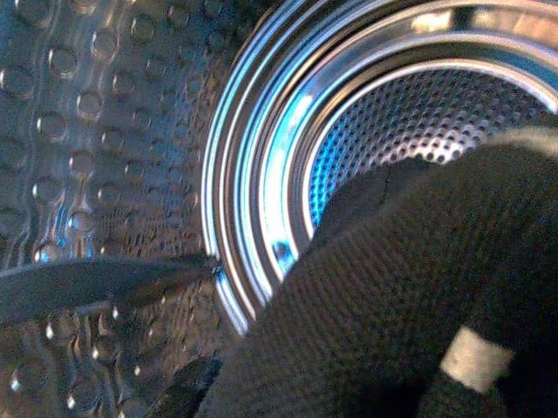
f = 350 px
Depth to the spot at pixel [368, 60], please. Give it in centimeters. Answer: 45.4
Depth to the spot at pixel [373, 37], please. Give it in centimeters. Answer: 44.6
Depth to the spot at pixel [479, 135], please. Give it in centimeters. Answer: 40.9
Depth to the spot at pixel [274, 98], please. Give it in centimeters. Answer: 48.2
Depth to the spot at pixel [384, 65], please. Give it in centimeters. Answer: 45.0
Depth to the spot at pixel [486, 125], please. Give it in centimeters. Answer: 44.6
